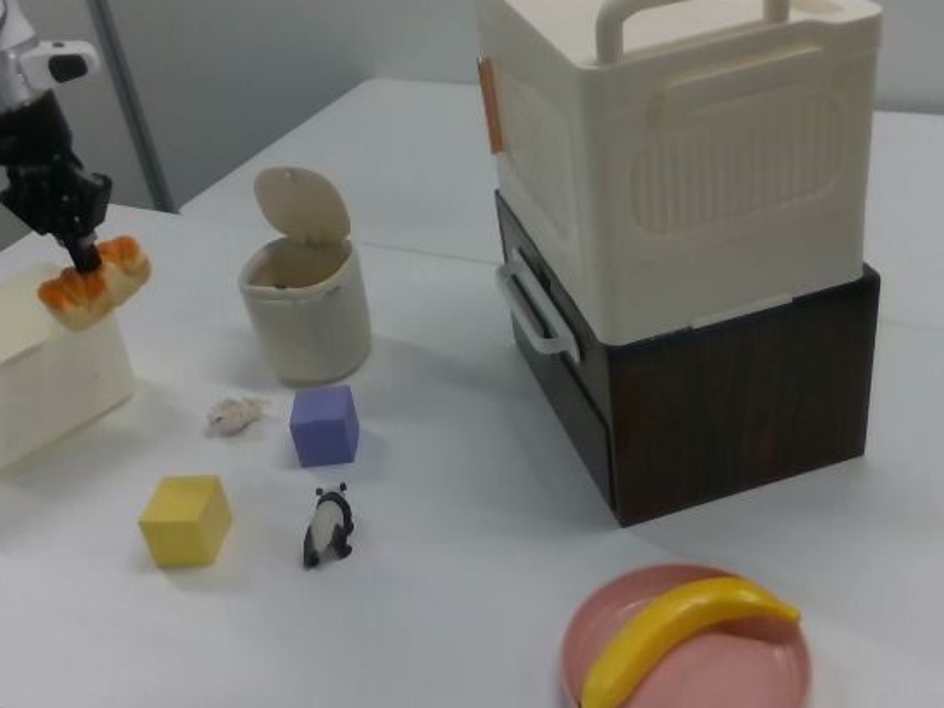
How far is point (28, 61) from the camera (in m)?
0.940
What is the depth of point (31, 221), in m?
1.046
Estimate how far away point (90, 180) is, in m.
1.000
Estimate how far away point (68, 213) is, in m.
1.021
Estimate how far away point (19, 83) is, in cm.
94.2
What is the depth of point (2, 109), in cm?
95.5
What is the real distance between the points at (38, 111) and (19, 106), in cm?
1.6
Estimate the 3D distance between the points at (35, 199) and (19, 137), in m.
0.077
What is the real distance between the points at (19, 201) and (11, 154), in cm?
8.5
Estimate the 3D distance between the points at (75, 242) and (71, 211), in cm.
3.4
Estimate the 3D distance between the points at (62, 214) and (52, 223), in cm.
2.7
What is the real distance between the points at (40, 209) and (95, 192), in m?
0.073
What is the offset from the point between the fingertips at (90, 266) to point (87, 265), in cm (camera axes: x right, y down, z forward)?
0.2, -0.1, -1.6
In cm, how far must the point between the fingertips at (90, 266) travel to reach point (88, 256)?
2.0
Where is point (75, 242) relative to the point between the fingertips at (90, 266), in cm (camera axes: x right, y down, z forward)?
-0.5, -2.3, -2.8
